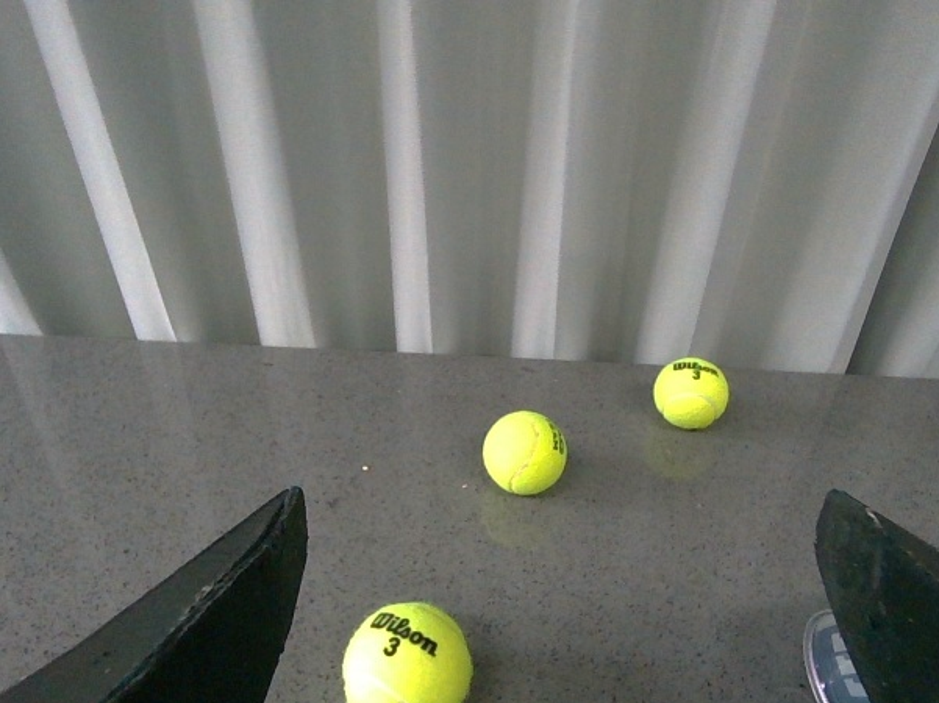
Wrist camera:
how far left-right is the ball at (408, 660) relative to the hand
Report lengths in inches. Reply in plain English.
The side offset from the fingertips to the ball at (408, 660) works out to 2.1 in to the left.

How much further along its pointing direction must the tool tip go to reach the level of the ball at (408, 660)? Report lengths in inches. Reply in plain English.
Moving straight along its axis, the tool tip reaches the level of the ball at (408, 660) after 4.9 in.

